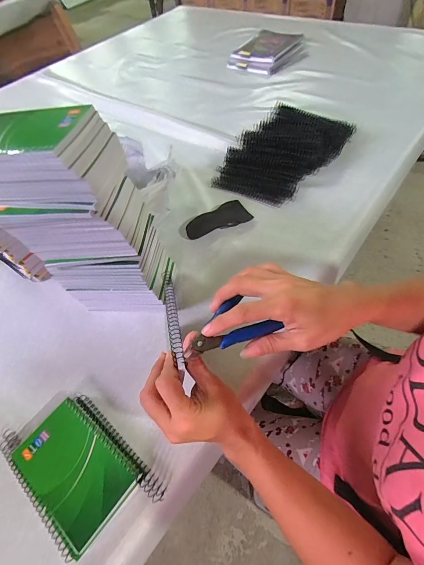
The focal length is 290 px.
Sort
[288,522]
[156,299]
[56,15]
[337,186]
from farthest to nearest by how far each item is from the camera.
1. [56,15]
2. [337,186]
3. [156,299]
4. [288,522]

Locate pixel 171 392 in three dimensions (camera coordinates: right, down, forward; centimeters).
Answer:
(-3.6, 9.7, 25.3)

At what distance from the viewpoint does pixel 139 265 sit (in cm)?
36.3

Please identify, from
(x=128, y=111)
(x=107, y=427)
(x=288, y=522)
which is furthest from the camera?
(x=128, y=111)

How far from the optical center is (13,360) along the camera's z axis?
408mm

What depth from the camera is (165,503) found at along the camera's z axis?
0.308m

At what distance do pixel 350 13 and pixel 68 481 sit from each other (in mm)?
2369

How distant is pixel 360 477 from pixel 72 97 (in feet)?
3.494

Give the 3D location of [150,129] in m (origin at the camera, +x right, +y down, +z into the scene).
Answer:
(-0.154, -0.385, 0.725)

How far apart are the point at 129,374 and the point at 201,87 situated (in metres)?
0.816

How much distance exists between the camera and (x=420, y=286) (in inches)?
12.45

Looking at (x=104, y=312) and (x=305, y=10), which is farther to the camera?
(x=305, y=10)

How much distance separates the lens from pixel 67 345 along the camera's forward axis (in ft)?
1.378

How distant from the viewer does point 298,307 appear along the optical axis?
26.0 centimetres

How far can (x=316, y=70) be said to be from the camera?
0.797m

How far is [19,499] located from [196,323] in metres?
0.287

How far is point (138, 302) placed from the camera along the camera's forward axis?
419 mm

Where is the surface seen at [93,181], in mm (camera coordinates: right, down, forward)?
(-112, -95, 271)

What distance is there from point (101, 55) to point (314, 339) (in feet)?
4.623

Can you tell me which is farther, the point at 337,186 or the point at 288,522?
the point at 337,186

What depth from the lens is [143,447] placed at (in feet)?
1.108

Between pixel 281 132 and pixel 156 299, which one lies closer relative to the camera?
pixel 156 299

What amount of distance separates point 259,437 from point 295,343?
0.106 m
